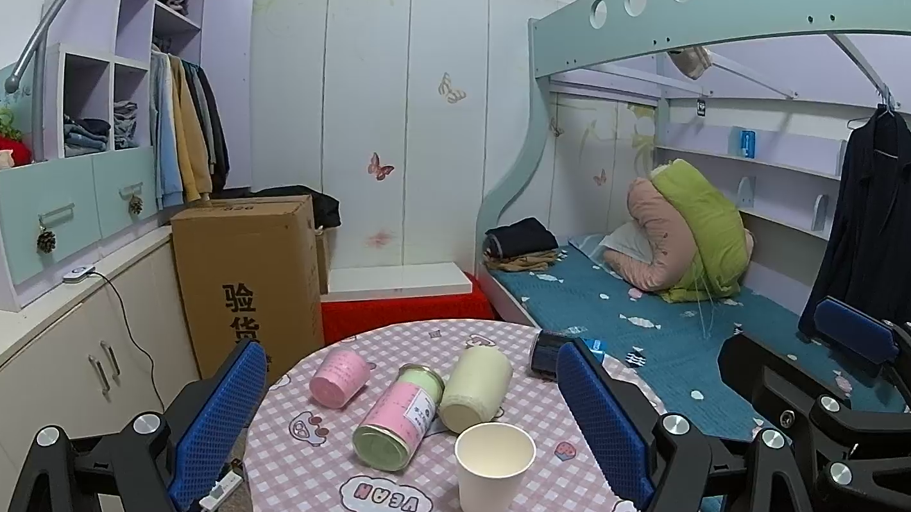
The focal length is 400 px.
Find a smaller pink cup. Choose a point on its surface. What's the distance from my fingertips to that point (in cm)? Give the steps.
Where the fingertips would meet: at (411, 335), depth ≈ 13.1 cm
Smaller pink cup: at (344, 371), depth ≈ 50.3 cm
Ahead = object depth - fingertip depth = 50.3 - 13.1 = 37.2 cm
Right of the fingertips ≈ -9.0 cm
Down from the fingertips ≈ 15.2 cm
Distance = √(ahead² + right² + down²) = √(37.2² + (-9.0)² + 15.2²) = 41.2 cm
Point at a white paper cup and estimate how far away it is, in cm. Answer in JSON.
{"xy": [494, 453], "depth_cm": 33.8}
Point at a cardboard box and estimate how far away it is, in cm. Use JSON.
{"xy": [244, 256], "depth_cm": 115.8}
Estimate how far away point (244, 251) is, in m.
1.155
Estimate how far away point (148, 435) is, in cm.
6.3
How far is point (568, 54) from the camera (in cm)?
149.9
